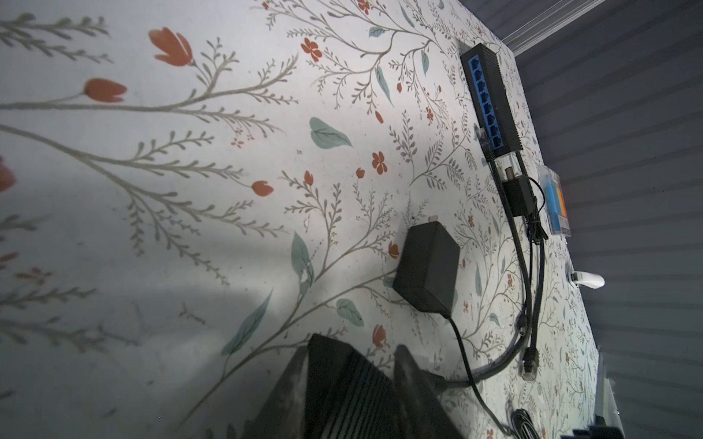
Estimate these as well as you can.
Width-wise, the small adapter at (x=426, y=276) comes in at 4.0 cm.
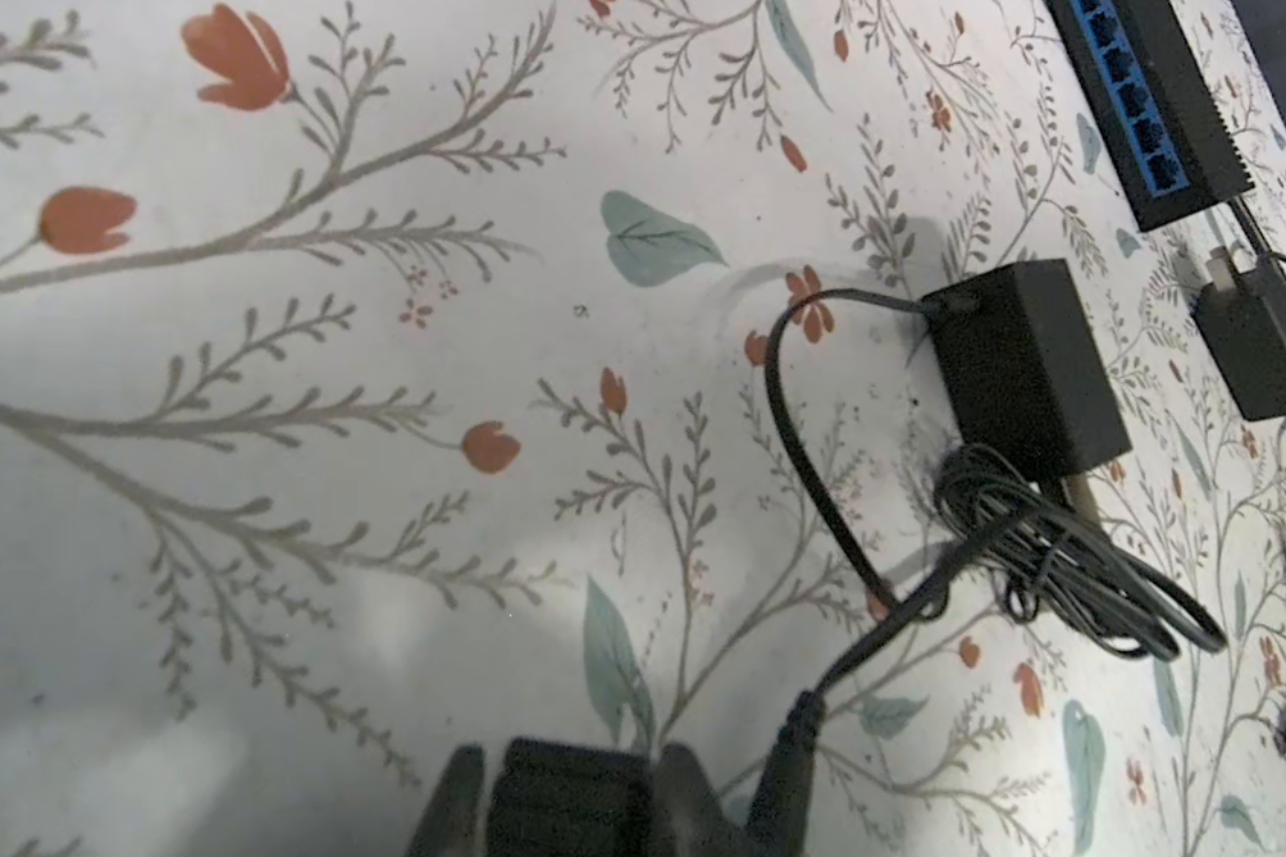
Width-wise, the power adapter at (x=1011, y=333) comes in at 4.0 cm.
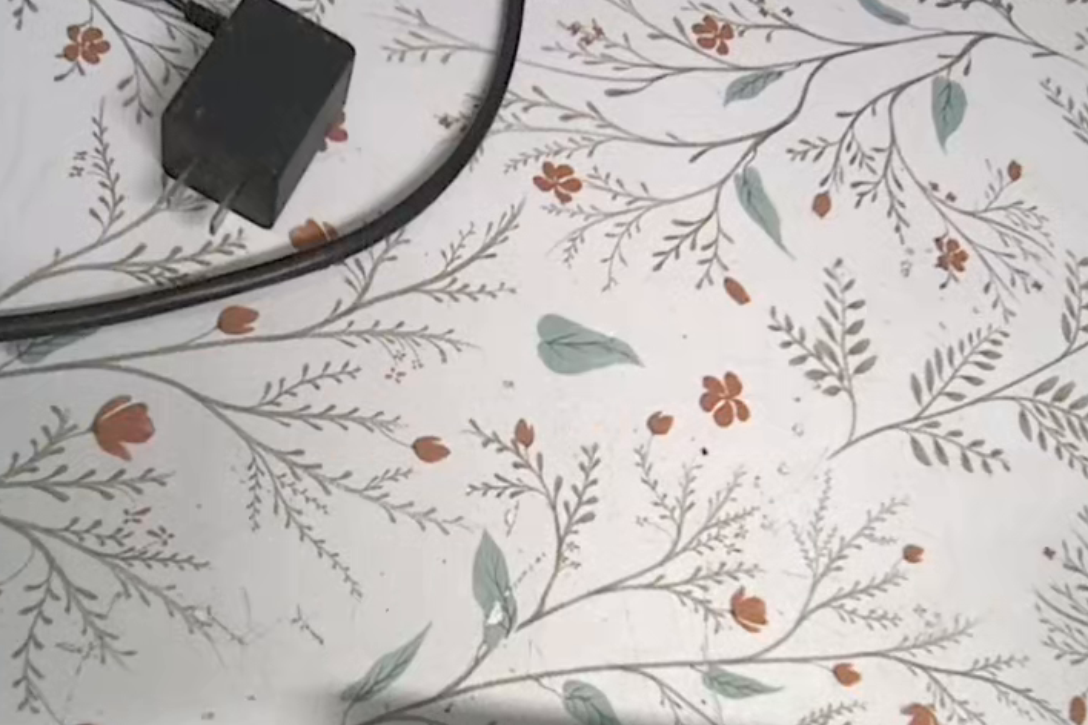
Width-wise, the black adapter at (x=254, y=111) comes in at 3.9 cm.
